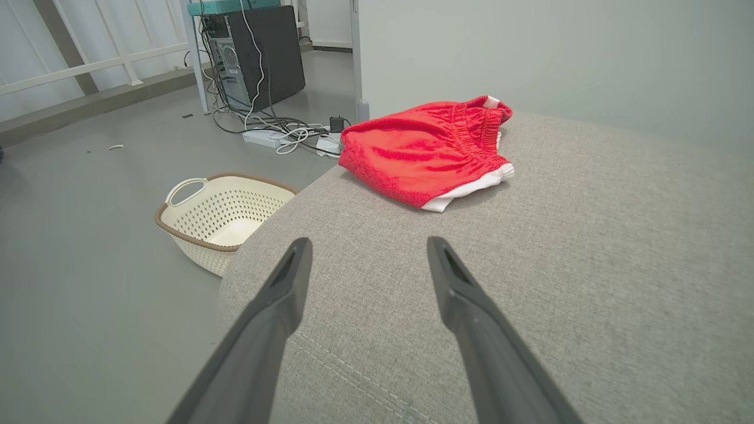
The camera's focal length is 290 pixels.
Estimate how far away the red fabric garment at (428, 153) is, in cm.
31.8
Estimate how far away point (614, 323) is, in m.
0.169
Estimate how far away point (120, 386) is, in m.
0.505
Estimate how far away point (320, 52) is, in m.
3.004
